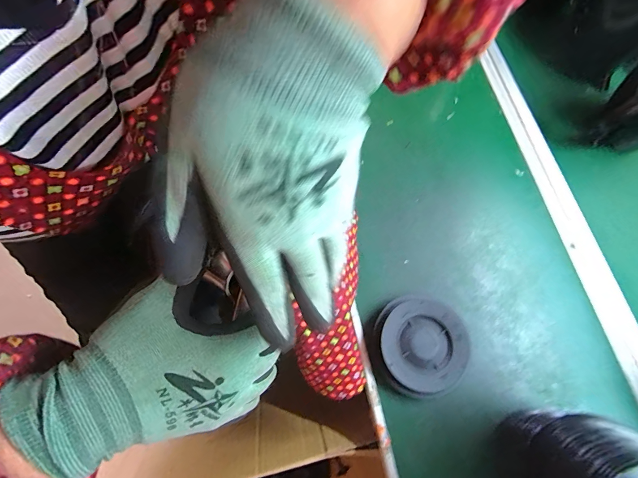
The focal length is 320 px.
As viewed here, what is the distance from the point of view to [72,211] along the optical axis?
22.2 centimetres

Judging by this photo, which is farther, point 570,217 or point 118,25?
point 570,217

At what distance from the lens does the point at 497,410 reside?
0.408 meters

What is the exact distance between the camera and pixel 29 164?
179mm

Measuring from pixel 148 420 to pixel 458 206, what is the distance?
0.466 meters

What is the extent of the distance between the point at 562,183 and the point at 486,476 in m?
0.424

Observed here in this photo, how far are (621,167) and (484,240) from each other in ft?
2.122

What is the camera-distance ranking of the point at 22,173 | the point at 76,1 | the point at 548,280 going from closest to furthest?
the point at 76,1
the point at 22,173
the point at 548,280

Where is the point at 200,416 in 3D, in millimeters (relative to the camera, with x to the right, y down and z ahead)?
(-73, 110, 200)

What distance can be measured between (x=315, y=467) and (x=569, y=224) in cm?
68.4

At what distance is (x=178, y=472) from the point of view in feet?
1.373

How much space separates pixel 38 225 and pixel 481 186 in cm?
53.9

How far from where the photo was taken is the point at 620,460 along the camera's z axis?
0.288 metres

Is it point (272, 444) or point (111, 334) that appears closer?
point (111, 334)

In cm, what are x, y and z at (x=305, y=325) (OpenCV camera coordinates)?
(-1.3, 8.8, 33.1)

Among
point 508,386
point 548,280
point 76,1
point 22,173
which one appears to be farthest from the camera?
point 548,280

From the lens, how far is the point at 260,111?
0.407 ft

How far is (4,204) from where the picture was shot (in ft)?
0.617

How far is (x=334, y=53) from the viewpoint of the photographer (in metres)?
0.121

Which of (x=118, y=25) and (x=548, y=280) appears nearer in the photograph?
(x=118, y=25)

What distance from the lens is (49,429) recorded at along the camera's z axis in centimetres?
16.1

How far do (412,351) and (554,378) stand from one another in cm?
19.1

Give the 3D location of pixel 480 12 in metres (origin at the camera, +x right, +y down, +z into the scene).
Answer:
(0.067, -0.094, 0.135)
